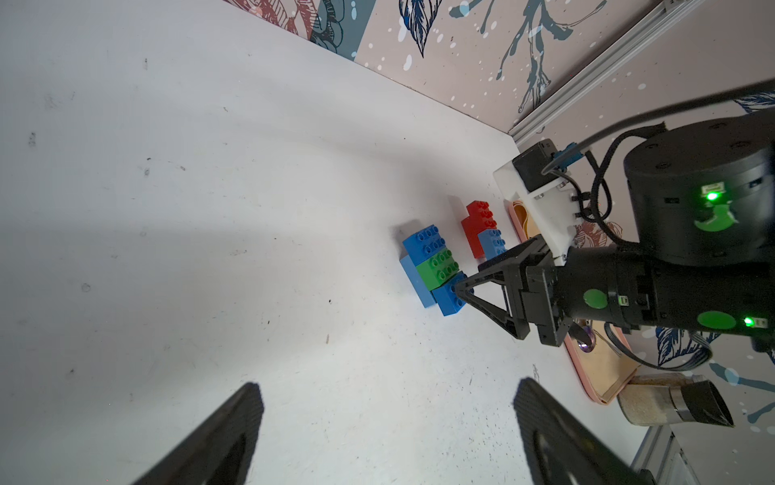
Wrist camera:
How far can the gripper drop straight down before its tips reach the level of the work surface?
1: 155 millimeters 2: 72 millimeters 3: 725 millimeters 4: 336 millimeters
1
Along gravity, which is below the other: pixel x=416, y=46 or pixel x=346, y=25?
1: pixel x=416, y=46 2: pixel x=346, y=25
2
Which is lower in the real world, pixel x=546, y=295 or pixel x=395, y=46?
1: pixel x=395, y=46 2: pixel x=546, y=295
1
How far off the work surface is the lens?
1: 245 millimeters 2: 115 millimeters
1
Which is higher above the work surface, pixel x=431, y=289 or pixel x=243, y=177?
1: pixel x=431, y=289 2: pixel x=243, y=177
1
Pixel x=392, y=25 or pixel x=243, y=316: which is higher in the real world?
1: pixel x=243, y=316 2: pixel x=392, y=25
2
